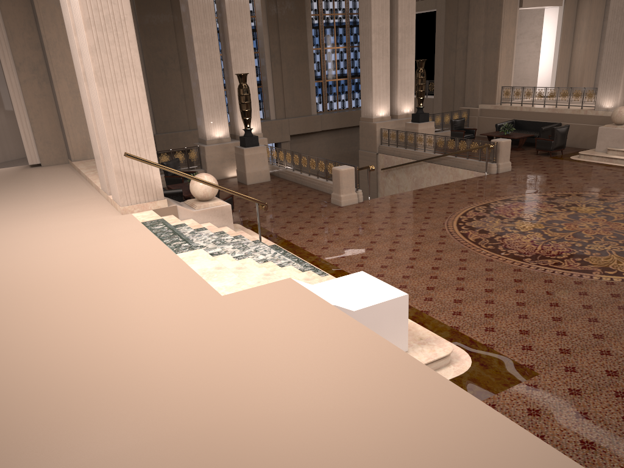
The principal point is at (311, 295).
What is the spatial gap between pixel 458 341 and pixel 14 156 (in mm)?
19028

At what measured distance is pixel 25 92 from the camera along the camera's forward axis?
12.8m

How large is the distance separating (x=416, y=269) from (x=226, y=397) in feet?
17.0

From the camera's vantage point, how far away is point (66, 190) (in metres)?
10.6

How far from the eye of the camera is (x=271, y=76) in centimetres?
2254

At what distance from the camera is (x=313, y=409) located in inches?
138

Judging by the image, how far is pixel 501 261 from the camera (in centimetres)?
835

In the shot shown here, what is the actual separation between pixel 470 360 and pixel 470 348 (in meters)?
0.26

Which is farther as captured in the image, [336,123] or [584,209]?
[336,123]

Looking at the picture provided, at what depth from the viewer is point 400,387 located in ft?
12.1

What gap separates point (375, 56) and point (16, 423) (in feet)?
53.8

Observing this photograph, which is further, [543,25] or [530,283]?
[543,25]

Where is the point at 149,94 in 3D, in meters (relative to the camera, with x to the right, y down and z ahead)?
(-6.18, -7.64, 20.43)

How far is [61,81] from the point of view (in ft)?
40.8

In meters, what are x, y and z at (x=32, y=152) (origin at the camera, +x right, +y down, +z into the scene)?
(-6.91, -3.55, 13.27)

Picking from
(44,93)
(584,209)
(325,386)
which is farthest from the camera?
(44,93)

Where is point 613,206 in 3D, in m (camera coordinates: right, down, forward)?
(5.99, -1.78, 10.68)

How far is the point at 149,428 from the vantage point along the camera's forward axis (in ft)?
11.3

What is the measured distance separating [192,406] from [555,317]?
4.78m

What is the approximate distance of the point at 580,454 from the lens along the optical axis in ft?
14.3

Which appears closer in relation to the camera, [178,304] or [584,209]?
[178,304]

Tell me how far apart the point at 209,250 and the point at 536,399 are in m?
4.31

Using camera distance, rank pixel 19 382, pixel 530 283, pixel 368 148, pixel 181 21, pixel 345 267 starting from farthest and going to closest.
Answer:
1. pixel 181 21
2. pixel 368 148
3. pixel 345 267
4. pixel 530 283
5. pixel 19 382
